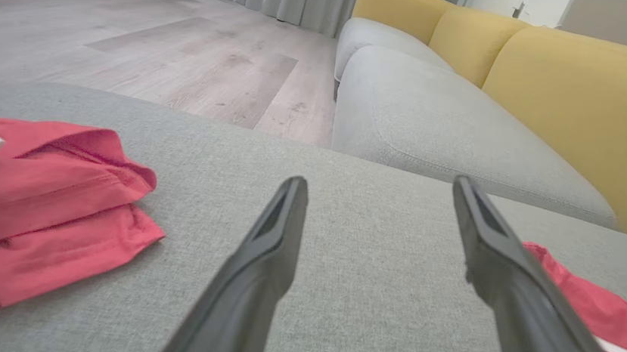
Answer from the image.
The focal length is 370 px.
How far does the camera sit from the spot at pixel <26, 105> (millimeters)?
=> around 361 mm
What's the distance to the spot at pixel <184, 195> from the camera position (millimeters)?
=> around 286 mm
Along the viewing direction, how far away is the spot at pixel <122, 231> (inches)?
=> around 8.8 in
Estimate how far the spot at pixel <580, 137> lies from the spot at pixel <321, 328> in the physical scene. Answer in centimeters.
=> around 97.8 cm
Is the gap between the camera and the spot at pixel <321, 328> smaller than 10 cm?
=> no
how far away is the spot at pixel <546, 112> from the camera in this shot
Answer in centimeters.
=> around 104.6 cm
